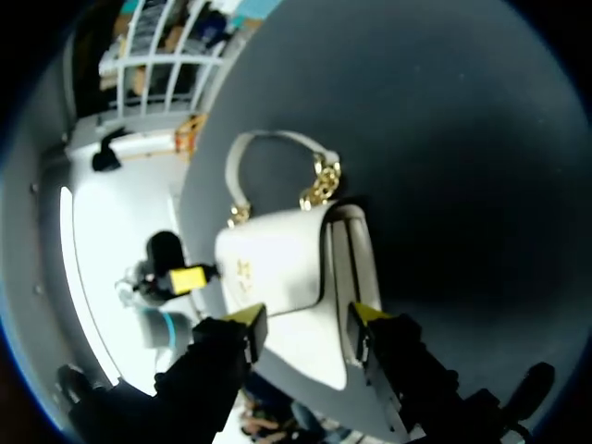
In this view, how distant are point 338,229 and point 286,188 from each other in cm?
9.2

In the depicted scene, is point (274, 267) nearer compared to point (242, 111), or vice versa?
point (274, 267)

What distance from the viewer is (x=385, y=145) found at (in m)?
0.11

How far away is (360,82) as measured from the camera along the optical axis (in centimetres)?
11.0

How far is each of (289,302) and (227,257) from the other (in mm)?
115

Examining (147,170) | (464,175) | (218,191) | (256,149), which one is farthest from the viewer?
(147,170)

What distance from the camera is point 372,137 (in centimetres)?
11.8

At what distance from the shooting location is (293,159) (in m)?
0.18

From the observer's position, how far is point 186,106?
2.52 meters

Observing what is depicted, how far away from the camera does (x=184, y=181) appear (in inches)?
23.62

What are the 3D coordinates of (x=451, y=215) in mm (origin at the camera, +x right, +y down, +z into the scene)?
(85, -9, 92)

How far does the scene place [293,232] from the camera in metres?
0.12

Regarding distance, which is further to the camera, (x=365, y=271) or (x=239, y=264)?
(x=239, y=264)

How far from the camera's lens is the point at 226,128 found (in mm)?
273

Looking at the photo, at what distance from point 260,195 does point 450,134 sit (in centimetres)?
20.5

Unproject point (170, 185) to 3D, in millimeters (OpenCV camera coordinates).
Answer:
(-1928, -639, 2281)

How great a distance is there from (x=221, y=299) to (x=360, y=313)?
527 millimetres

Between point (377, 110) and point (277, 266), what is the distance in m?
0.13

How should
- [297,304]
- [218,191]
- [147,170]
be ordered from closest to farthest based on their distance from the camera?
[297,304], [218,191], [147,170]

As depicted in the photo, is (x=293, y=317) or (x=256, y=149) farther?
(x=256, y=149)

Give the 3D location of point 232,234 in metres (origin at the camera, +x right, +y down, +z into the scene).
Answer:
(-0.074, 0.004, 0.191)

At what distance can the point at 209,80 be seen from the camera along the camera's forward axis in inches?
82.84

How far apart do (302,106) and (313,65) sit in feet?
0.15
